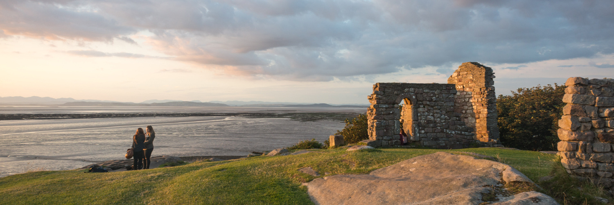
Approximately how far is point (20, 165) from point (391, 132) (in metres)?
20.6

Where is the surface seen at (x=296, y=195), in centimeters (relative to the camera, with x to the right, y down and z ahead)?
(-25, 216, 667)

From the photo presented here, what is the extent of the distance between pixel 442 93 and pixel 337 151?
8834 mm

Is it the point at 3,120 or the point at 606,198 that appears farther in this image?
the point at 3,120

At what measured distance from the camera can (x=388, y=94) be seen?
54.4 feet

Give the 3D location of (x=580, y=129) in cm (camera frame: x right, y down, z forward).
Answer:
(614, 60, 644)

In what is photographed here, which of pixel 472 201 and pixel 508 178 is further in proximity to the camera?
pixel 508 178

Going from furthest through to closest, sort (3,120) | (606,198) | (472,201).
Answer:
1. (3,120)
2. (606,198)
3. (472,201)

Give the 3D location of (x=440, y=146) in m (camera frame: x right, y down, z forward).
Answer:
(8.03, 2.67, 17.23)

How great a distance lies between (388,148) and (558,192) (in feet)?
34.2

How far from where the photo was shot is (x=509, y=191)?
5.06 m

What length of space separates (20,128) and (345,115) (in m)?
57.4

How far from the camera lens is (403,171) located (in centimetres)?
737

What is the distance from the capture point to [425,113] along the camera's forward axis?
1716 centimetres

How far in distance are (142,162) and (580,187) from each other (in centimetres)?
1504

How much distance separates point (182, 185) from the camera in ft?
25.9

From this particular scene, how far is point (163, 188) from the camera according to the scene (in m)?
7.97

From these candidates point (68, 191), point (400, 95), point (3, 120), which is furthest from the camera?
point (3, 120)

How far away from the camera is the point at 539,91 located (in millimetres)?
18625

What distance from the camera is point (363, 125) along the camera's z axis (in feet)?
64.1

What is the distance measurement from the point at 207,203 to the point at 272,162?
433 centimetres

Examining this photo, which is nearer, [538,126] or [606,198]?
[606,198]

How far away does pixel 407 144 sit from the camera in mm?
16984
